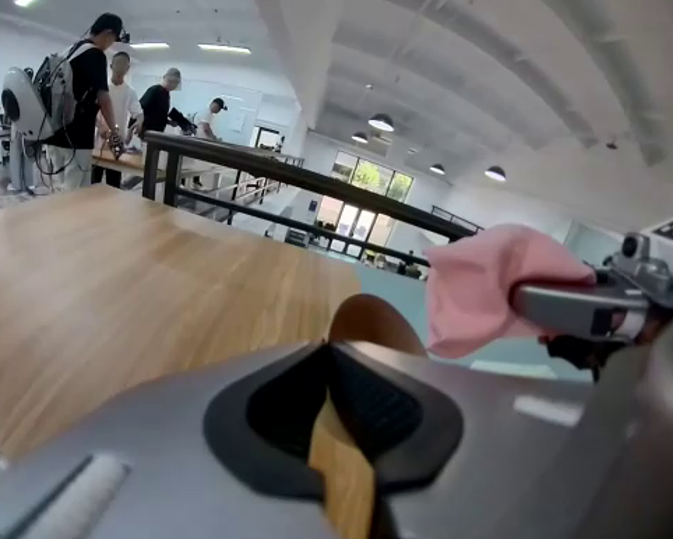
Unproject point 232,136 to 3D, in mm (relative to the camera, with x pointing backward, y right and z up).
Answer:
(-4144, -2547, 3211)

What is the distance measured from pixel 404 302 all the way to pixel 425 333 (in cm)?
14.1

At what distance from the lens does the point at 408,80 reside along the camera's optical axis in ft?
11.191

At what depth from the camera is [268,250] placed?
0.670 metres

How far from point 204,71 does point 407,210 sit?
6.243 metres

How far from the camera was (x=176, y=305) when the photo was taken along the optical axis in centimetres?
34.9

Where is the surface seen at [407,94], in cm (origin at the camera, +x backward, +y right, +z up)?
(-391.5, 179.0, 414.3)

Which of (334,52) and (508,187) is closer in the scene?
(334,52)

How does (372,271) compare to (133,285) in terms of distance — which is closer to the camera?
(133,285)

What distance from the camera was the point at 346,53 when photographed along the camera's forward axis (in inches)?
119.14

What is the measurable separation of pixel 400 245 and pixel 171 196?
699.1 centimetres

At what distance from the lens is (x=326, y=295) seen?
57.4 cm

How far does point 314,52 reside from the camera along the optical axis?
2.253m

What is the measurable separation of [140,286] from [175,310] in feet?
0.345

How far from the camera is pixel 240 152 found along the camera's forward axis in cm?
73.7

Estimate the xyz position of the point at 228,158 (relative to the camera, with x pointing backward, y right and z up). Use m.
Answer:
(-0.731, -0.451, 0.453)

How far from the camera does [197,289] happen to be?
15.94 inches

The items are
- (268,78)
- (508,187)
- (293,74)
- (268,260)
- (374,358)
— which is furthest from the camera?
(508,187)

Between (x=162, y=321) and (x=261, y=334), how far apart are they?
0.182 m

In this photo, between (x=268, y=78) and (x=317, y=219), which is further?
(x=317, y=219)

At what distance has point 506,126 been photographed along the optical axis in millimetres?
3656

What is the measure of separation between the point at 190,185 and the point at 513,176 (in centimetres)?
763.4

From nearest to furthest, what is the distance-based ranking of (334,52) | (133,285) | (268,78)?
(133,285), (334,52), (268,78)
